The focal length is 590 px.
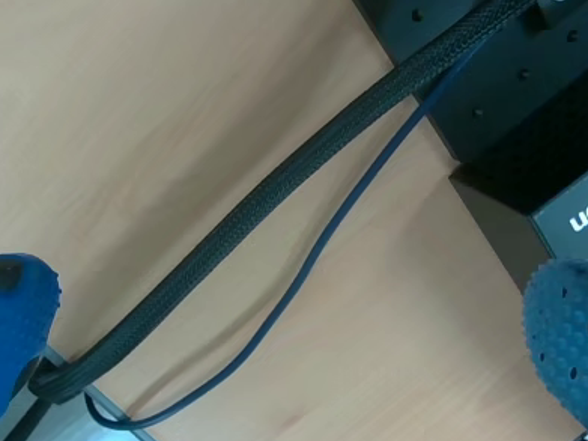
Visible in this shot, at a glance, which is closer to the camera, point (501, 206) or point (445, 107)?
point (501, 206)

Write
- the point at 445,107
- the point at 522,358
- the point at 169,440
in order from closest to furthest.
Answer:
the point at 445,107 → the point at 169,440 → the point at 522,358

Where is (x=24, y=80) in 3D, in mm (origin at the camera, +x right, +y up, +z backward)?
(-126, 66, -270)

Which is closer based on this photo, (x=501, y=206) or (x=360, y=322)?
(x=501, y=206)

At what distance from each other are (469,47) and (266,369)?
0.662 feet

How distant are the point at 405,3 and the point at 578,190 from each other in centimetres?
11.7

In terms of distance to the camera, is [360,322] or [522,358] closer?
[360,322]

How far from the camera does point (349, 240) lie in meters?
0.33

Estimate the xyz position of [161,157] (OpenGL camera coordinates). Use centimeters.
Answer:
(-6.7, 3.2, -29.5)

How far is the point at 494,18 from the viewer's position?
261 mm

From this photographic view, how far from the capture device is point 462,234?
13.64 inches

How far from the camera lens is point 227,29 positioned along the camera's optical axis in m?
0.29

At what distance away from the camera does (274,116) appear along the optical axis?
0.993 feet

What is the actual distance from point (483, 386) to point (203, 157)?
0.760 ft

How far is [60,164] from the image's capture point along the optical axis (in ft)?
0.93

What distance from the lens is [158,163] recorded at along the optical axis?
11.64 inches

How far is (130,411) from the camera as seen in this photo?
334 millimetres

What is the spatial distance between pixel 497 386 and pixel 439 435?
4.9cm

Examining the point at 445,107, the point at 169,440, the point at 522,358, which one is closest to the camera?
the point at 445,107

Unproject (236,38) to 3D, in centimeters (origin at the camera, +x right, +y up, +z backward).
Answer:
(-2.8, 8.7, -28.8)

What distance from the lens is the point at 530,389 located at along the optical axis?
39.2 cm

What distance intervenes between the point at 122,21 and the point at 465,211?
0.21 meters

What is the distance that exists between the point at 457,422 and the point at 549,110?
7.92 inches
